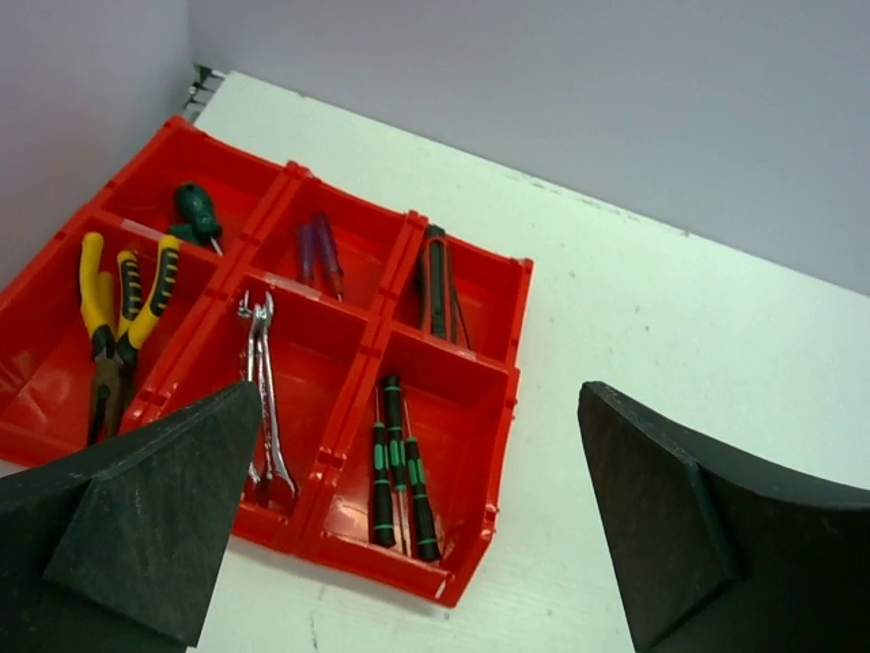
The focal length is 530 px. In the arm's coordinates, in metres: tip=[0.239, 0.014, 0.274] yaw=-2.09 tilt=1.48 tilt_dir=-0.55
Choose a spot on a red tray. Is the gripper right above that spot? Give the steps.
Red tray: at (333, 347)
Spot straight below the gripper: (317, 564)
Offset right in the picture ≈ -0.007 m (measured in the arm's xy plane; from this camera angle, the point appears right of the landing spot)
Offset up in the picture ≈ 0.171 m
Picture right, in the arm's axes = (cos(yaw), sin(yaw)) = (cos(-2.09), sin(-2.09)) = (-0.496, -0.868)
Picture up, in the arm's axes = (-sin(yaw), cos(yaw)) = (0.868, -0.496)
Move = offset right × picture right + offset up × picture up = -0.007 × (-0.496, -0.868) + 0.171 × (0.868, -0.496) = (0.152, -0.079) m
New position = tip + move = (0.239, 0.014) + (0.152, -0.079) = (0.391, -0.065) m
Length of the move = √(0.152² + (-0.079)²) = 0.171 m
Lined up (within 0.02 m)? 0.171 ≥ 0.02, so no
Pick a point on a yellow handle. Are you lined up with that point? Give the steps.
Yellow handle: at (128, 265)
Spot straight below the gripper: (317, 564)
Offset right in the picture ≈ -0.169 m
Offset up in the picture ≈ 0.195 m
Picture right, in the arm's axes = (cos(yaw), sin(yaw)) = (cos(-2.09), sin(-2.09)) = (-0.496, -0.868)
Picture up, in the arm's axes = (-sin(yaw), cos(yaw)) = (0.868, -0.496)
Move = offset right × picture right + offset up × picture up = -0.169 × (-0.496, -0.868) + 0.195 × (0.868, -0.496) = (0.253, 0.050) m
New position = tip + move = (0.239, 0.014) + (0.253, 0.050) = (0.492, 0.064) m
Length of the move = √(0.253² + 0.050²) = 0.258 m
Lined up (within 0.02 m)? 0.258 ≥ 0.02, so no
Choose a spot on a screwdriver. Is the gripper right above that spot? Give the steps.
Screwdriver: at (195, 204)
Spot straight below the gripper: (317, 564)
Offset right in the picture ≈ -0.149 m
Offset up in the picture ≈ 0.299 m
Picture right, in the arm's axes = (cos(yaw), sin(yaw)) = (cos(-2.09), sin(-2.09)) = (-0.496, -0.868)
Picture up, in the arm's axes = (-sin(yaw), cos(yaw)) = (0.868, -0.496)
Move = offset right × picture right + offset up × picture up = -0.149 × (-0.496, -0.868) + 0.299 × (0.868, -0.496) = (0.333, -0.019) m
New position = tip + move = (0.239, 0.014) + (0.333, -0.019) = (0.572, -0.005) m
Length of the move = √(0.333² + (-0.019)²) = 0.334 m
Lined up (within 0.02 m)? 0.334 ≥ 0.02, so no
